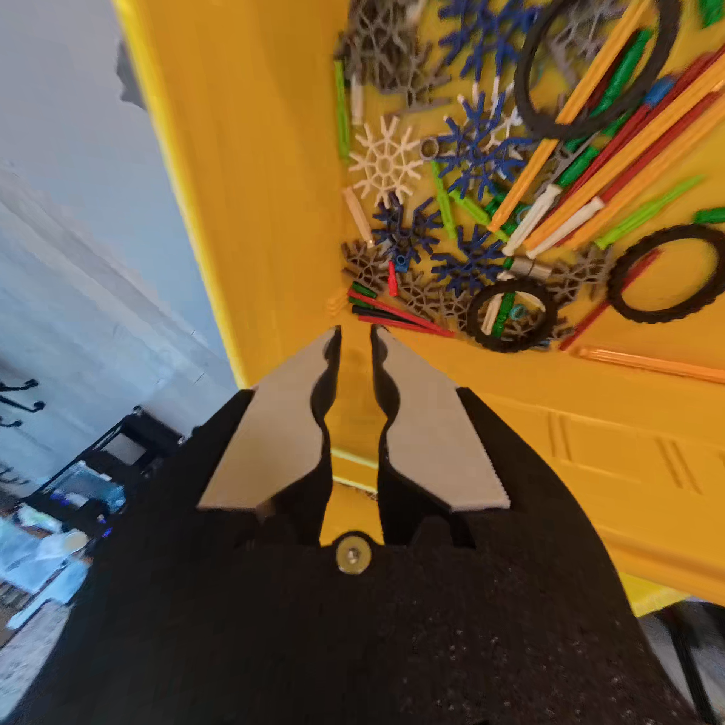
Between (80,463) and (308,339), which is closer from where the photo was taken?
(308,339)

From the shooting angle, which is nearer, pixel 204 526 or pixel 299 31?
pixel 204 526

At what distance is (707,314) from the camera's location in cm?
14.6

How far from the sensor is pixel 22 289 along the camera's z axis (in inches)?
62.55

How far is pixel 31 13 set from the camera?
164 mm

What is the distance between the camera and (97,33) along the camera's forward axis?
160 millimetres

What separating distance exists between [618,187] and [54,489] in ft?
8.318

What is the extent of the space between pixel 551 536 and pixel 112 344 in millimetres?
2104

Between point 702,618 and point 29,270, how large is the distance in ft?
12.080

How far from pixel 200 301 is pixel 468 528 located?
10.37 inches

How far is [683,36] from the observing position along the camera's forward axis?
0.102 metres

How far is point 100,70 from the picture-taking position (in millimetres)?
171

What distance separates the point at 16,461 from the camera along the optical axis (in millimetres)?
3624

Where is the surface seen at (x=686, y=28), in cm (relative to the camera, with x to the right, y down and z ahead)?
(10.7, -11.1, 10.1)

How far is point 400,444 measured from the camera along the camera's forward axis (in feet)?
0.254

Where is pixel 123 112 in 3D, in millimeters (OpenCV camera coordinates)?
(-142, -148, 181)

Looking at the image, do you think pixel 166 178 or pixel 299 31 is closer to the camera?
pixel 299 31

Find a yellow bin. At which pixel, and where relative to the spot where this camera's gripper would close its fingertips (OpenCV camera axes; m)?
(255,156), offset (-0.037, -0.056, -0.048)
